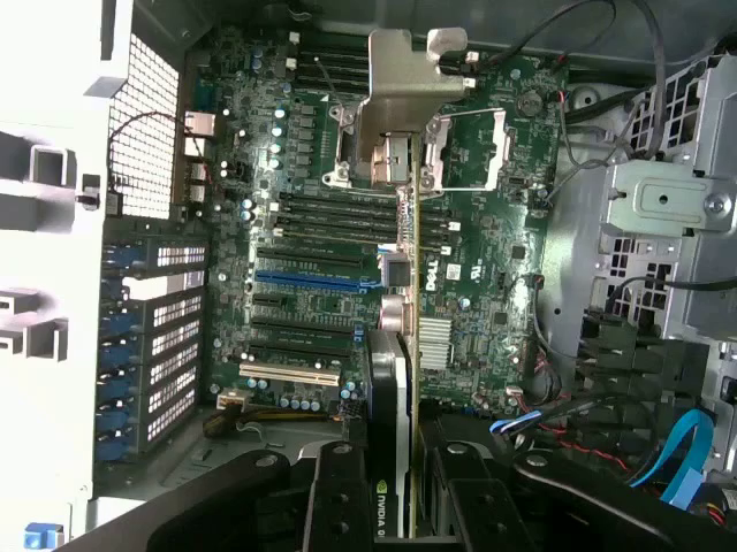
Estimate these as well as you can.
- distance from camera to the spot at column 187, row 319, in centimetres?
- roughly 35.8 centimetres
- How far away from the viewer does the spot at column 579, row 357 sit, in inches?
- roughly 13.7 inches
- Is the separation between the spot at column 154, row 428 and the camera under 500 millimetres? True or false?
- true
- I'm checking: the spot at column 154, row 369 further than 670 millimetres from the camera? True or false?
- false
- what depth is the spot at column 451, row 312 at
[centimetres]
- roughly 39.1 centimetres
